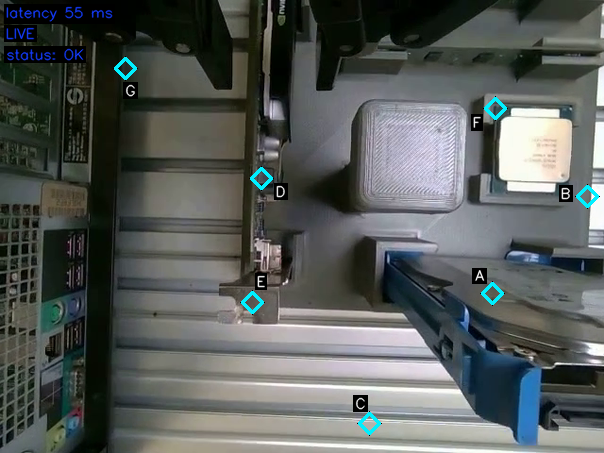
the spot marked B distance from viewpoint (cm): 23
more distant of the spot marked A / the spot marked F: spot marked F
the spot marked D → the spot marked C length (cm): 18
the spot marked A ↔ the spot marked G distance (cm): 24
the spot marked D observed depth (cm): 16
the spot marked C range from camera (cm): 25
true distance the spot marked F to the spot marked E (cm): 19
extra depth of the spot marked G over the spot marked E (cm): 12
